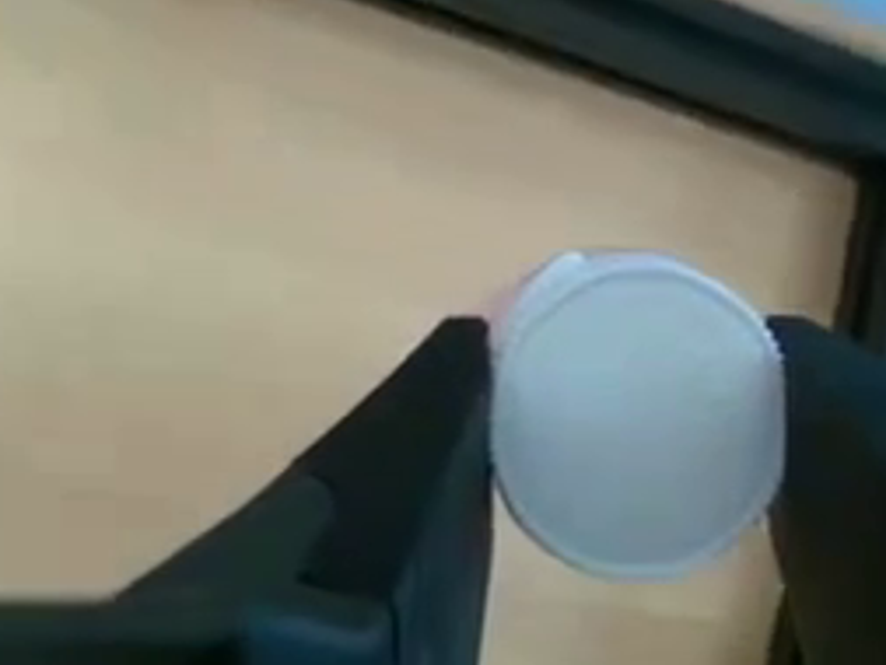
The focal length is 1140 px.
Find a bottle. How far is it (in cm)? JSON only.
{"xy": [632, 418], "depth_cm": 9.2}
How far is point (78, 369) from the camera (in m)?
0.200
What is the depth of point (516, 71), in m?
0.238
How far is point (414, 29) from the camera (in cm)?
23.1
